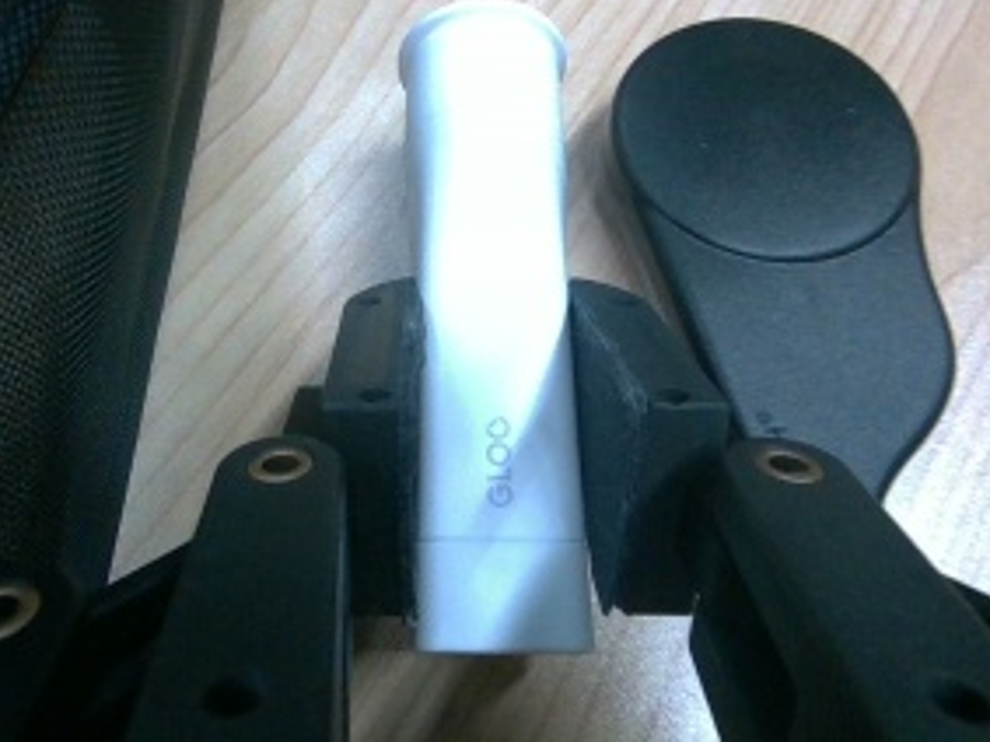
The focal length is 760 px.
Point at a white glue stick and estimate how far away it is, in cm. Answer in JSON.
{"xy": [498, 537], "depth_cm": 8.5}
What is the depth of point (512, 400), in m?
0.089
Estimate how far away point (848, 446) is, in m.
0.102
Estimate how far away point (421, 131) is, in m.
0.100
